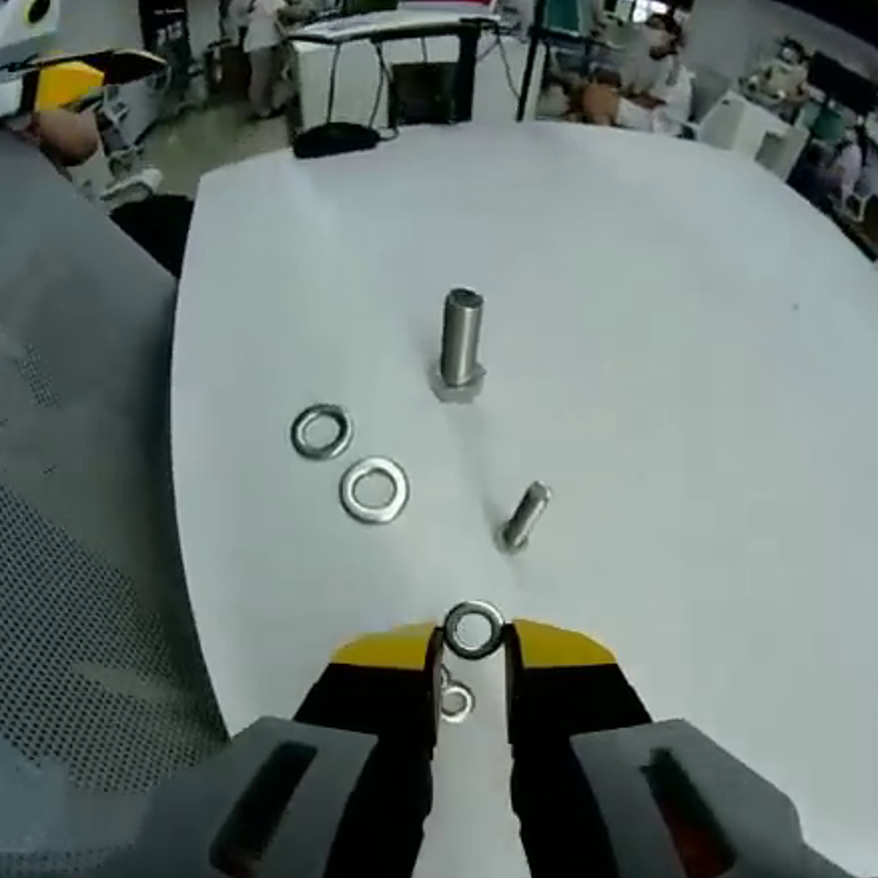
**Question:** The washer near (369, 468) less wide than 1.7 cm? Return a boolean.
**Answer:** False

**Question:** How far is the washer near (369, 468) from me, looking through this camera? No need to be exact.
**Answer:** About 22 cm.

